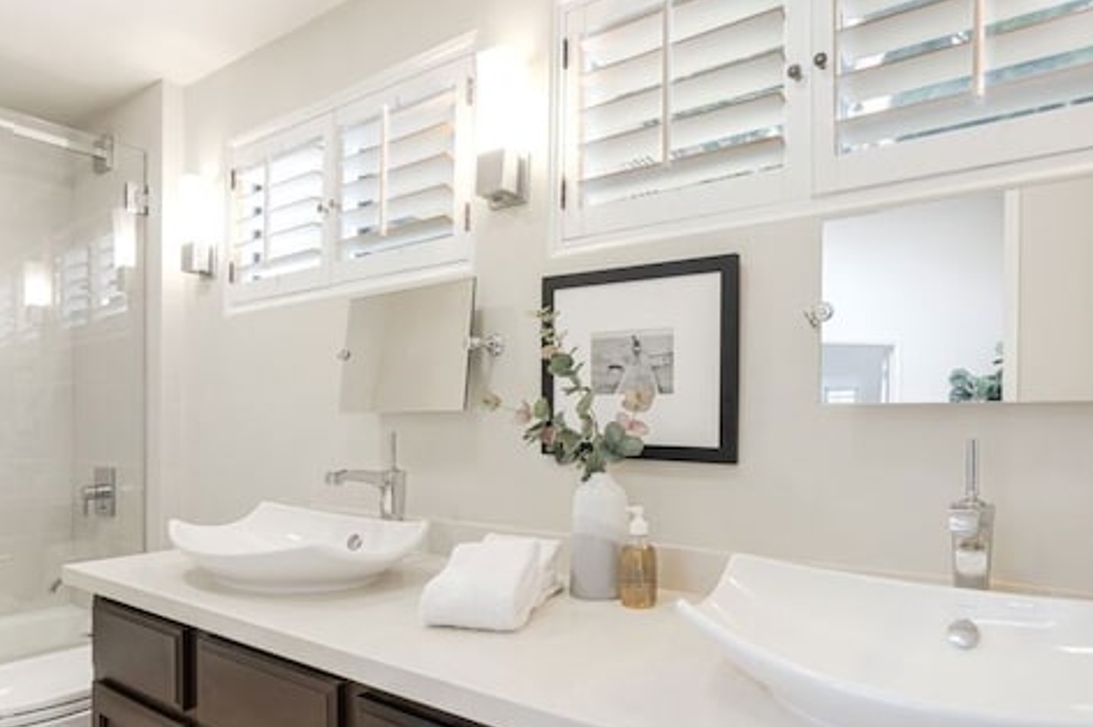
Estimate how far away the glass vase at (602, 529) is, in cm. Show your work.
Opposite edges: (604, 472), (591, 600)
Actual span ≈ 24.7 cm
Span in the image = √((604 − 591)² + (600 − 472)²) = 129 px
Focal length ≈ 720 px
Distance from the camera = focal length × actual span ÷ span in the image = 720 × 24.7 ÷ 129 = 137.9 cm
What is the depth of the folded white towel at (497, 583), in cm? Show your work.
Opposite edges: (424, 586), (558, 586)
Actual span ≈ 22.4 cm
Span in the image = 558 − 424 = 134 px
Distance from the camera = focal length × actual span ÷ span in the image = 720 × 22.4 ÷ 134 = 120.4 cm
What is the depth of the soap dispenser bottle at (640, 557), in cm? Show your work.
Opposite edges: (635, 505), (638, 609)
Actual span ≈ 18.9 cm
Span in the image = √((638 − 635)² + (609 − 505)²) = 104 px
Distance from the camera = focal length × actual span ÷ span in the image = 720 × 18.9 ÷ 104 = 130.8 cm
